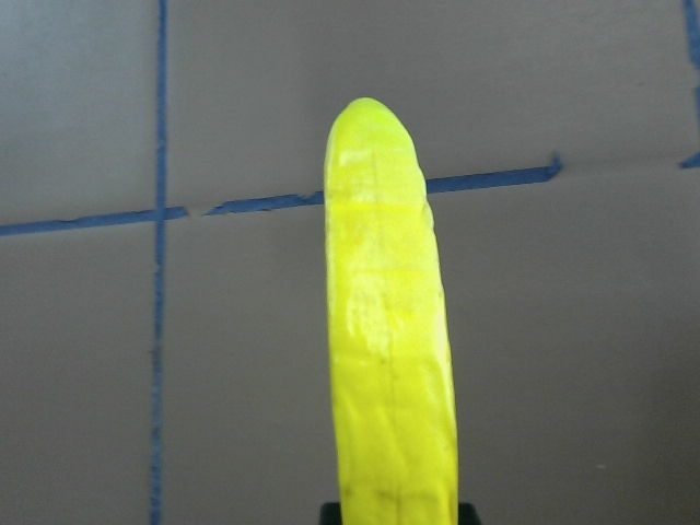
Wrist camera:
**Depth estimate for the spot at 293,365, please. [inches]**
14.6 inches

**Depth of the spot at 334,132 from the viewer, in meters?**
0.151 meters

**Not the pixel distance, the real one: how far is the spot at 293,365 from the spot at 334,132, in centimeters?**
25.1 centimeters

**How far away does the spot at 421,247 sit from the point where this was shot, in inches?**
5.3 inches

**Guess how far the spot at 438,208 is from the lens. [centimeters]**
35.1 centimeters

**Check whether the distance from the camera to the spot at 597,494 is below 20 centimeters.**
no

